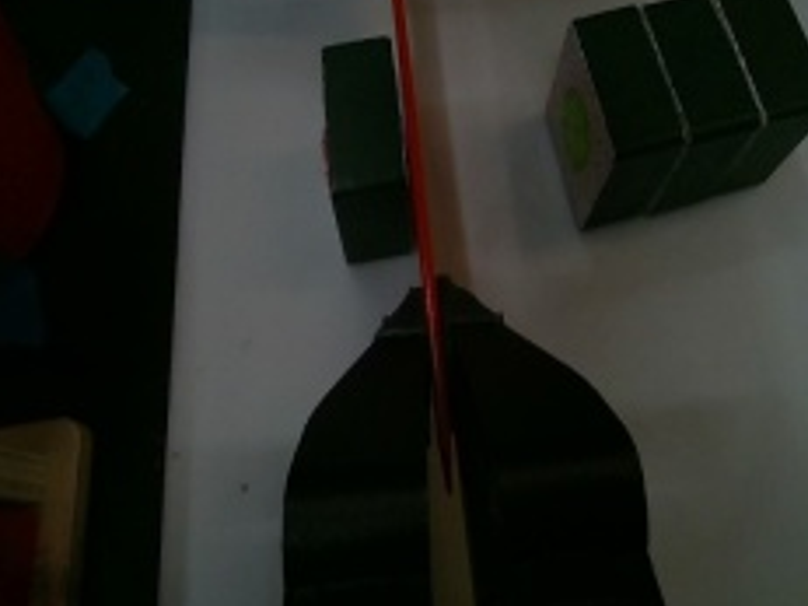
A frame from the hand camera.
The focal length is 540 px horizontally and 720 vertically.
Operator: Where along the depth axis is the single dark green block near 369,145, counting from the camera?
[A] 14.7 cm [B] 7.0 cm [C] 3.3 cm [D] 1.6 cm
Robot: [A]
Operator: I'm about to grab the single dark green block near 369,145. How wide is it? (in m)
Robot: 0.020 m
